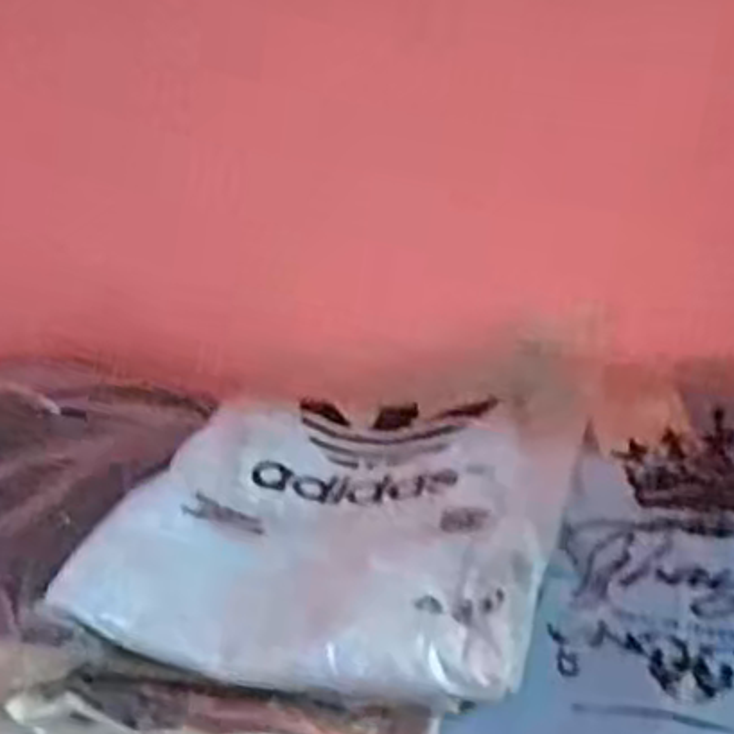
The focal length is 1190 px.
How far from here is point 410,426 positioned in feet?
2.798

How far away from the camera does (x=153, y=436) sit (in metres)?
0.804

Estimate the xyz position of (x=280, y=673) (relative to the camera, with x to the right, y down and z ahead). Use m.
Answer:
(-0.046, 0.164, 0.617)

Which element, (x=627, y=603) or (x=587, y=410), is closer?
(x=627, y=603)

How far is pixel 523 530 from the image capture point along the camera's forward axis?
2.216 feet

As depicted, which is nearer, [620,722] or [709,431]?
[620,722]

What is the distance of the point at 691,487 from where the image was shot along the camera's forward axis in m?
0.716

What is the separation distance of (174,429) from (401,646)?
0.273m

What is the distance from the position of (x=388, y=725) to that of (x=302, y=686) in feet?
0.169

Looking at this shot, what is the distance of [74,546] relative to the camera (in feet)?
2.281

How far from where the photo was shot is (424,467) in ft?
2.590

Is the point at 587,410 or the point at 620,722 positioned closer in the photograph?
the point at 620,722

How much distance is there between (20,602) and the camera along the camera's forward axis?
645 millimetres

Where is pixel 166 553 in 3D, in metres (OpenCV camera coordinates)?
(-0.123, 0.115, 0.714)

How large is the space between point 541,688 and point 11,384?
0.437 meters

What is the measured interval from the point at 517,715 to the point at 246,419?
324 mm

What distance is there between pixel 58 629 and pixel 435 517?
0.762 ft

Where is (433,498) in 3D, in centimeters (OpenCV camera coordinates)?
(4.2, 8.4, 74.7)

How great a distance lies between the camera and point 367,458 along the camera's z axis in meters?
0.820

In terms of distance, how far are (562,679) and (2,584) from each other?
0.315m

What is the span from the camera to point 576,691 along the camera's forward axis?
60.5 centimetres
